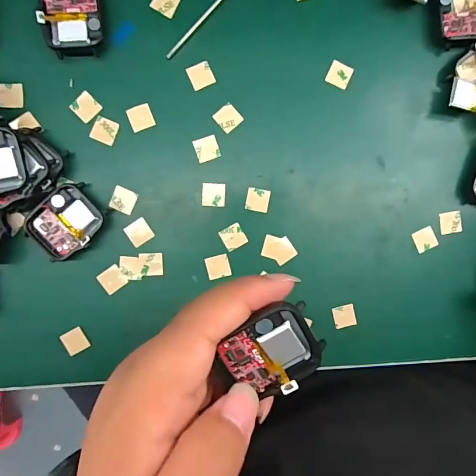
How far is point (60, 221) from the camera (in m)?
0.233
